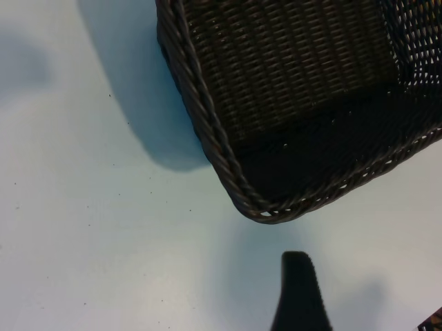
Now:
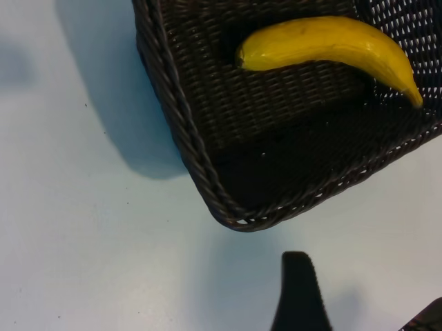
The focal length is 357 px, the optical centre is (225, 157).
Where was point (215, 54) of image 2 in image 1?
[236, 44]
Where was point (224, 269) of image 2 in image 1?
[246, 260]
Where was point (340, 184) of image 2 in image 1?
[364, 175]
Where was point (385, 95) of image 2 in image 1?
[409, 83]
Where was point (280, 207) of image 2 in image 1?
[303, 199]
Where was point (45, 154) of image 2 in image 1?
[71, 147]
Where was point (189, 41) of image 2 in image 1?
[209, 32]
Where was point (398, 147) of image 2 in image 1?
[423, 137]
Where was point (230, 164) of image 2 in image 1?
[251, 155]
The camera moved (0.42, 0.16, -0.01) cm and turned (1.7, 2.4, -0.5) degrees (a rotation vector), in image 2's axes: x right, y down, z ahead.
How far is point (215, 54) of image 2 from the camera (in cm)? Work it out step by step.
Match in image 1: (236, 44)
Lens distortion: small
With the camera's turn undone = (236, 44) rotated by (-1.7, -2.4, 0.5) degrees = (222, 56)
Shift in x = 222 − 215 = 7 px, too small to triangulate
Estimated depth ≈ 24.1 cm
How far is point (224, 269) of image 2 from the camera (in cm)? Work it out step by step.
Match in image 1: (246, 260)
Lens distortion: small
With the camera's turn undone = (246, 260) rotated by (-1.7, -2.4, 0.5) degrees = (230, 272)
Shift in x = 230 − 224 = 6 px, too small to triangulate
Estimated depth ≈ 26.1 cm
